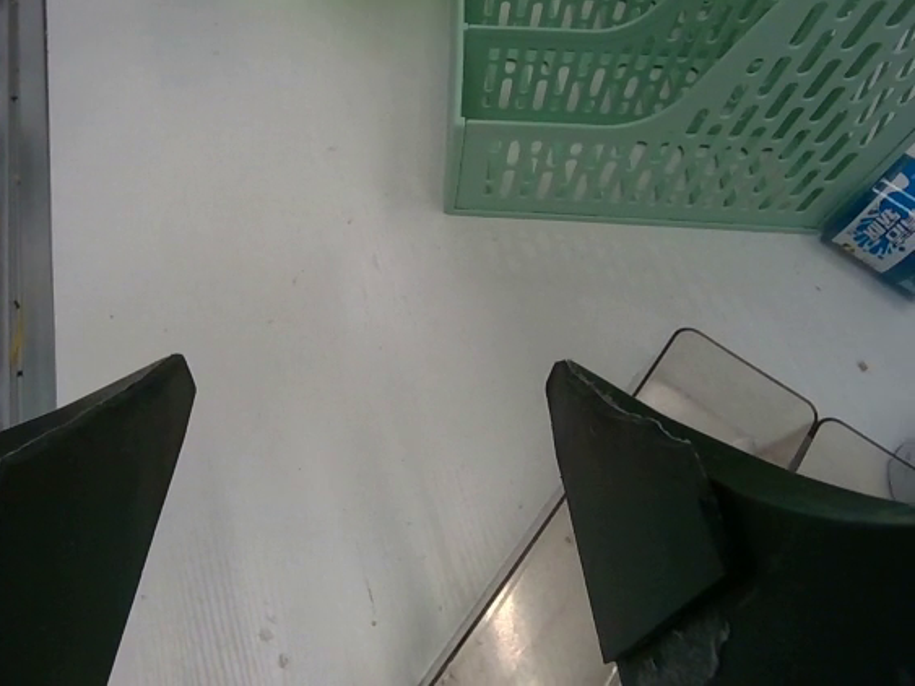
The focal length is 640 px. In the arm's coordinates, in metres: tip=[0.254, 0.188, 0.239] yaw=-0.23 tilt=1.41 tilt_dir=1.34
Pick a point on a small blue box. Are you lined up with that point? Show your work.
Small blue box: at (873, 230)
Going straight down, the gripper lands at: (375, 541)
Offset right in the image ≈ 0.300 m
Offset up in the image ≈ 0.174 m
Image right, in the arm's axes = (cos(yaw), sin(yaw)) = (cos(-0.23), sin(-0.23)) = (0.974, -0.228)
Image up, in the arm's axes = (-sin(yaw), cos(yaw)) = (0.228, 0.974)
Move = offset right × image right + offset up × image up = 0.300 × (0.974, -0.228) + 0.174 × (0.228, 0.974) = (0.332, 0.101) m
New position = tip + move = (0.254, 0.188) + (0.332, 0.101) = (0.586, 0.289) m
Length of the move = √(0.332² + 0.101²) = 0.347 m
Lined up (within 0.02 m)? 0.347 ≥ 0.02, so no
